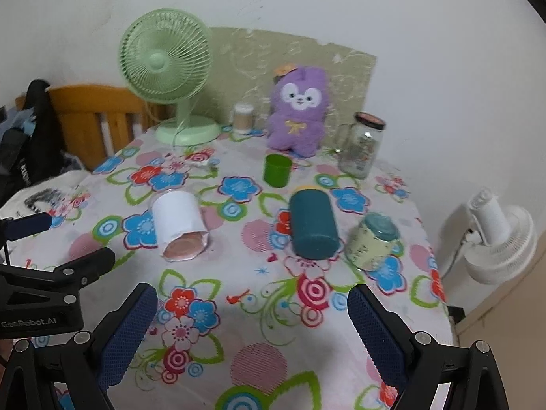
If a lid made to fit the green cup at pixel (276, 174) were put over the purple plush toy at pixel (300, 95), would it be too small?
yes
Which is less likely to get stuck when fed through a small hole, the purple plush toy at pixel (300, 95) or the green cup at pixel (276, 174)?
the green cup
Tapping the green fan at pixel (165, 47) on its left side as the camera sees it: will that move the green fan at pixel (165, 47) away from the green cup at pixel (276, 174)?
no
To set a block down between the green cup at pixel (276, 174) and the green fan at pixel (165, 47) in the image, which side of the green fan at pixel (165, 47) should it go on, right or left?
right
